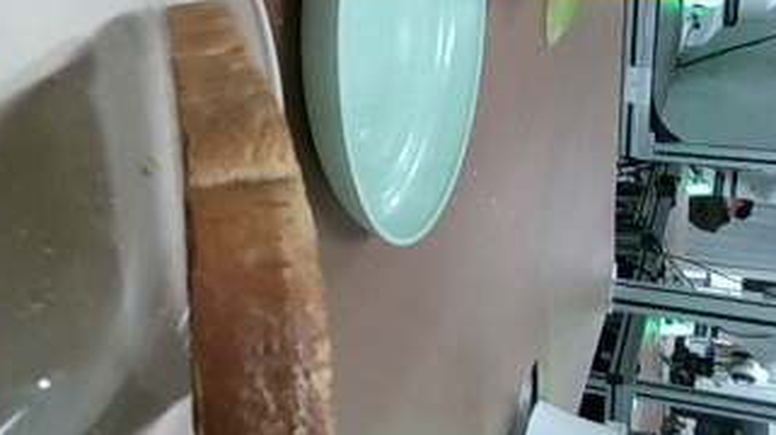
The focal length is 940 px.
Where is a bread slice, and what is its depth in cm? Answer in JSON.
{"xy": [255, 267], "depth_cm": 12.1}
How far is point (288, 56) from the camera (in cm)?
35.9
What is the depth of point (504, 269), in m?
0.76
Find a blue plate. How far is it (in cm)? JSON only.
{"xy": [395, 18], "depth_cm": 45.2}
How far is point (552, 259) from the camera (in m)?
0.97
